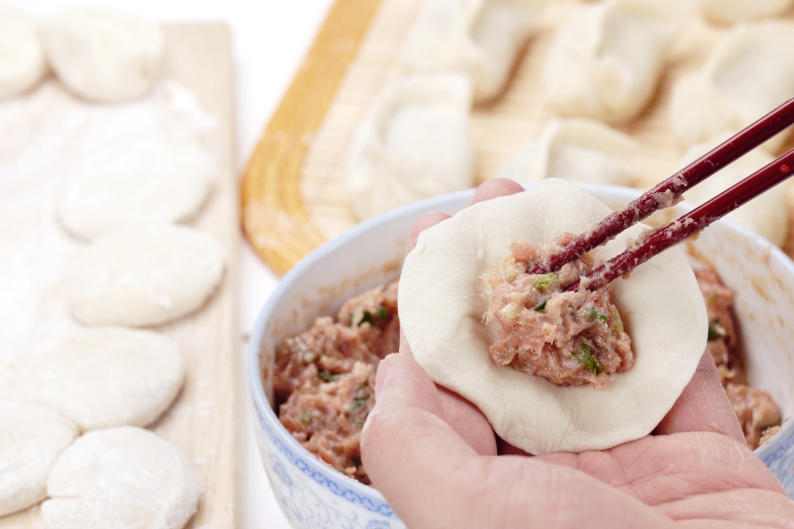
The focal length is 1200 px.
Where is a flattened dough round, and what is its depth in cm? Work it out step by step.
Position in the image: (524, 395)
Opposite edges: (405, 262), (686, 383)
Apparent size = sqrt((686 - 405)^2 + (383 - 262)^2) = 306 px
True size ≈ 8.0 cm
Depth = focal length * true size / apparent size = 1200 * 8.0 / 306 = 31.4 cm
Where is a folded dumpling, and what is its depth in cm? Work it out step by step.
Position in the image: (411, 145)
Opposite edges: (356, 215), (467, 79)
Apparent size = sqrt((467 - 356)^2 + (215 - 79)^2) = 176 px
True size ≈ 6.9 cm
Depth = focal length * true size / apparent size = 1200 * 6.9 / 176 = 47.0 cm
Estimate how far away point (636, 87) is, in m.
0.508
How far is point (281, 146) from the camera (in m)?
0.513
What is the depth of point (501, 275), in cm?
31.3
